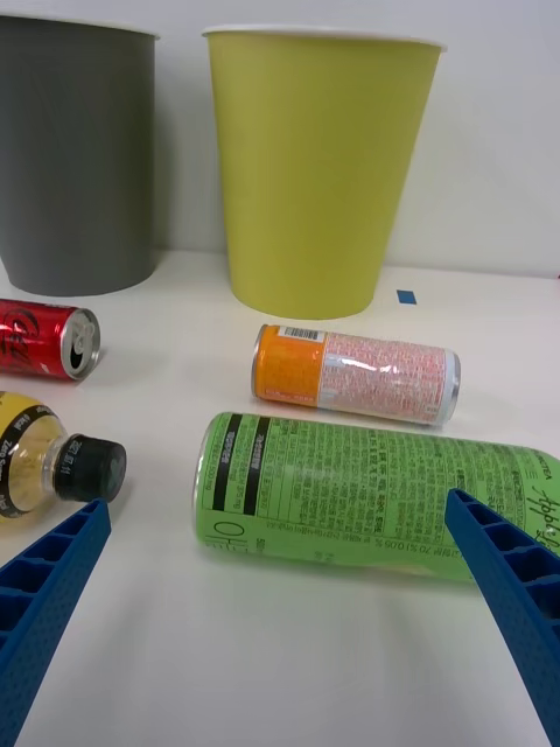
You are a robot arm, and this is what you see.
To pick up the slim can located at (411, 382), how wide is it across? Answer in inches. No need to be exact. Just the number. 2
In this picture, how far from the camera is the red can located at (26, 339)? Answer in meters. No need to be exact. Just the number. 0.31
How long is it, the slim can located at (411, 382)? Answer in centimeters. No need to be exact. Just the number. 13
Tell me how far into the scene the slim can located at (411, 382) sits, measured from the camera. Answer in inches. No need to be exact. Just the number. 11
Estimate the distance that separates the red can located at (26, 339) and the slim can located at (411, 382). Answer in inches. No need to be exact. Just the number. 10
